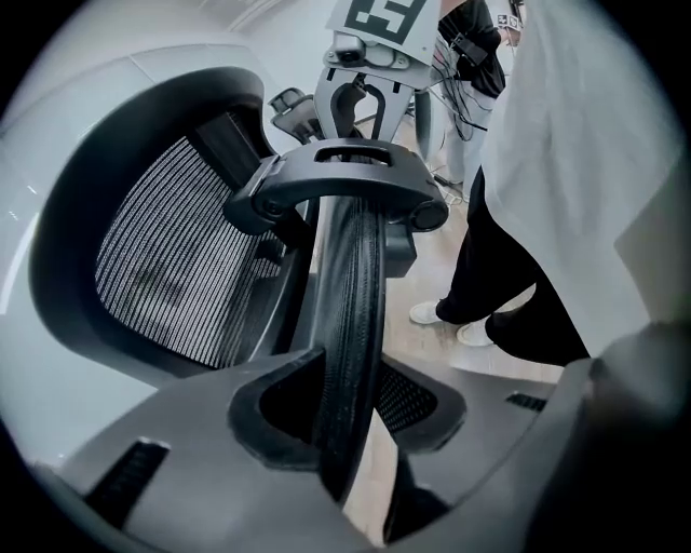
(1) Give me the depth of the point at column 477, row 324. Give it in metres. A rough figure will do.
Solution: roughly 0.65 m
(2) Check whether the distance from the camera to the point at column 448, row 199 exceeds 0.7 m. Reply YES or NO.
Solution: YES
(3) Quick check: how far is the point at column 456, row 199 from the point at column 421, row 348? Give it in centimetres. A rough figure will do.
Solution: roughly 108 cm
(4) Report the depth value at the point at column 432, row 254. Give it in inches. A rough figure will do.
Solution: roughly 37 in
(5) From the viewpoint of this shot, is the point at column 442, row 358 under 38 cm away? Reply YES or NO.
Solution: NO
